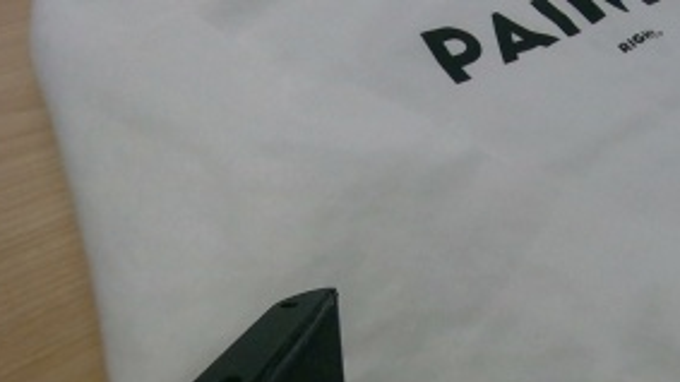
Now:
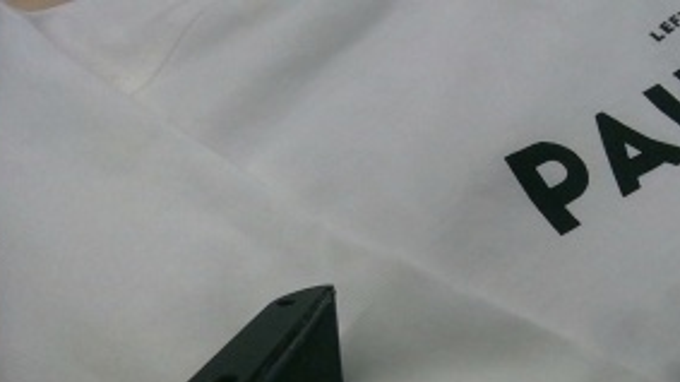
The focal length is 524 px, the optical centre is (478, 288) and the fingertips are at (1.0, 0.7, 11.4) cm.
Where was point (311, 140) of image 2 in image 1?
[282, 25]
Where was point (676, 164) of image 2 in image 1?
[546, 46]
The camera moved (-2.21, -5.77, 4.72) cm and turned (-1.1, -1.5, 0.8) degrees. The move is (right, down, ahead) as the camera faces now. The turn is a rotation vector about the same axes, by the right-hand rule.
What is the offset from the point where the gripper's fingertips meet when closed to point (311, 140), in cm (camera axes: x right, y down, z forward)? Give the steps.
In image 1: (282, 25)
Lens distortion: small
Without the rotation = (282, 25) rotated by (1.1, 1.5, -0.8) degrees = (292, 18)
Parallax in y = 18 - 140 = -122 px
Pixels from centre = 18 - 288 = -270 px
Depth = (focal length × move down - pixels from centre × move ahead) / parallax = (524 × (-5.77) - (-270) × 4.72) / (-122) = (-3023.48 - (-1274.4)) / (-122) = -1749.08 / (-122) = 14.3 cm
Right of the camera = (x - centre x) × depth / focal length = (311 - 478) × 14.3 / 524 = -4.6 cm
Down from the camera = (y - centre y) × depth / focal length = (140 - 288) × 14.3 / 524 = -4.0 cm
From the fingertips = (right, down, depth) - fingertips = (-4.6, -4.0, 14.3) - (1.0, 0.7, 11.4) = (-5.6, -4.7, 2.9) cm
Between the fingers? no
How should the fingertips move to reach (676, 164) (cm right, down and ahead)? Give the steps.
In image 1: (546, 46)
Lens distortion: small
Without the rotation = (546, 46) rotated by (1.1, 1.5, -0.8) degrees = (557, 32)
Parallax in y = 32 - 164 = -132 px
Pixels from centre = 32 - 288 = -256 px
Depth = (focal length × move down - pixels from centre × move ahead) / parallax = (524 × (-5.77) - (-256) × 4.72) / (-132) = (-3023.48 - (-1208.32)) / (-132) = -1815.16 / (-132) = 13.8 cm
Right of the camera = (x - centre x) × depth / focal length = (676 - 478) × 13.8 / 524 = 5.2 cm
Down from the camera = (y - centre y) × depth / focal length = (164 - 288) × 13.8 / 524 = -3.3 cm
From the fingertips = (right, down, depth) - fingertips = (5.2, -3.3, 13.8) - (1.0, 0.7, 11.4) = (4.2, -4.0, 2.4) cm
Between the fingers? no
